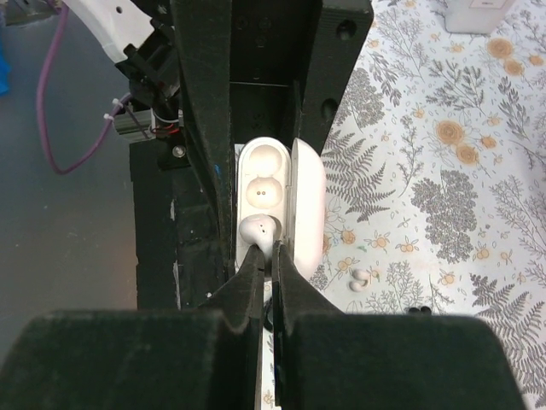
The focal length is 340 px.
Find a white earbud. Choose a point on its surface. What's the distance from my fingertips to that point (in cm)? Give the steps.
Where the fingertips would meet: pixel (270, 252), depth ≈ 14.9 cm
White earbud: pixel (259, 231), depth ≈ 14.0 cm
Ahead = object depth − fingertip depth = 14.0 − 14.9 = -0.9 cm
Right of the fingertips ≈ -0.4 cm
Down from the fingertips ≈ -1.0 cm
Distance = √(ahead² + right² + down²) = √((-0.9)² + (-0.4)² + (-1.0)²) = 1.4 cm
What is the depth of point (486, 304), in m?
0.411
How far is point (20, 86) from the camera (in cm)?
55.8
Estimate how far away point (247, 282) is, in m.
0.098
